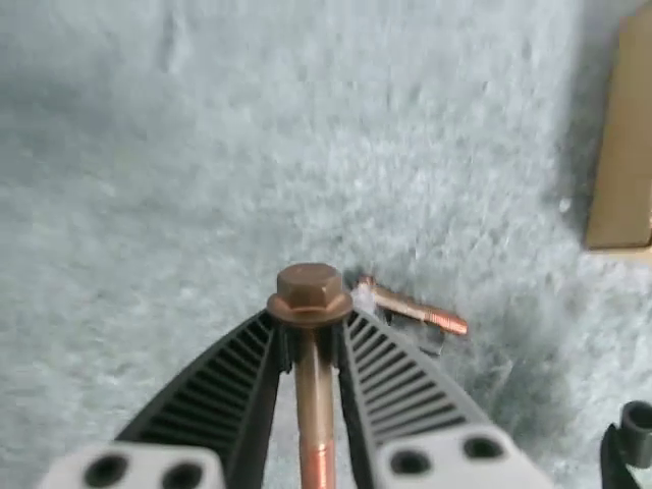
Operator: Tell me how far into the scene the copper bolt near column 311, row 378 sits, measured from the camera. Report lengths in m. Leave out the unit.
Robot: 0.124
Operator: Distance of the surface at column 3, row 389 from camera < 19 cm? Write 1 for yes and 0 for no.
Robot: 0
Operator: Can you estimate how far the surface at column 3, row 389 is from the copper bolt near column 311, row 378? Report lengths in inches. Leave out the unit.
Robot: 8.5
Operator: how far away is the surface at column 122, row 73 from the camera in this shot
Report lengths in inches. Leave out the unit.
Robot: 10.1
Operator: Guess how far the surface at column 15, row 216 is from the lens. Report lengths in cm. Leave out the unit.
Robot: 25.2
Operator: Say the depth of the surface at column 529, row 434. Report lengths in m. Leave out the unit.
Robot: 0.273
